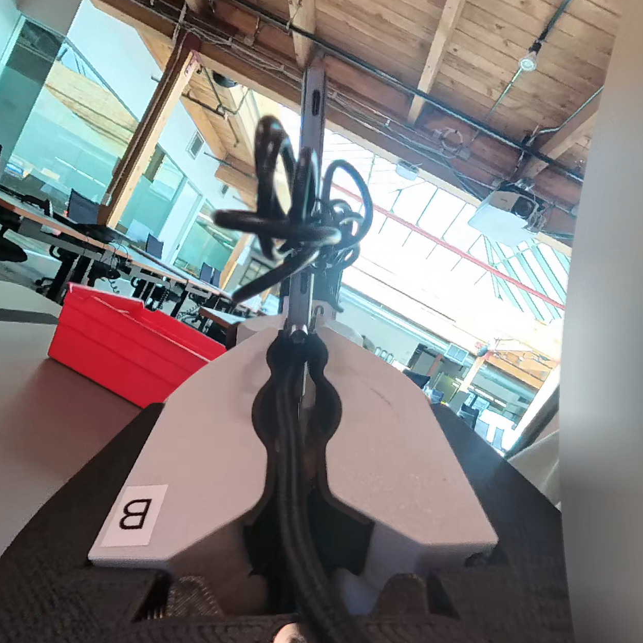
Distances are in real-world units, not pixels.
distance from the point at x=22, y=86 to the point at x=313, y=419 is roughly 626.4cm
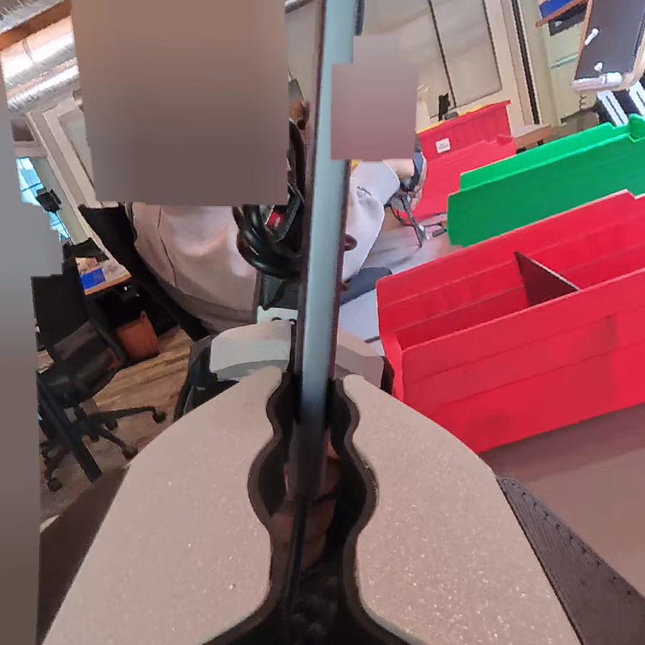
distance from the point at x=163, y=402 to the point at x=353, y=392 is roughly 341.6cm
